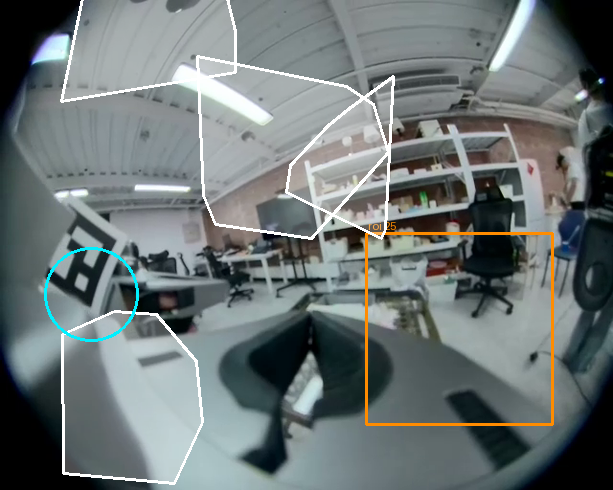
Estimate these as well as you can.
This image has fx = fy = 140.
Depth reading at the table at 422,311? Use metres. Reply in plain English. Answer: Looks like 0.47 meters.
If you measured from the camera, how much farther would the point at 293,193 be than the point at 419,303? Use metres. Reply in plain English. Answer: 1.71 meters farther.
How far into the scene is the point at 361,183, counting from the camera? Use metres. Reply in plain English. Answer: Somewhere near 2.17 meters.
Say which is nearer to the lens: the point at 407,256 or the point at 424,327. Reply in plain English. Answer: The point at 424,327 is closer.
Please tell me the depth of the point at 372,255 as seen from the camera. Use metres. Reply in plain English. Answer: I'd say 1.66 meters.
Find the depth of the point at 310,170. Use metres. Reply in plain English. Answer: The camera is 1.87 meters from the point at 310,170.
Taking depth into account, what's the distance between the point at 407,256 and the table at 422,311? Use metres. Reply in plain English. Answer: That's roughly 1.61 meters.
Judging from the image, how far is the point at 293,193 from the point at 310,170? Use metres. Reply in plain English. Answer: Close to 0.49 meters.
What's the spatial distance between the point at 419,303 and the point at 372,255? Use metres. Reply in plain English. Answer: Roughly 1.19 meters.
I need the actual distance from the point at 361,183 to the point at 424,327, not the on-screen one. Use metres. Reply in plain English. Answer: I get 2.20 meters.
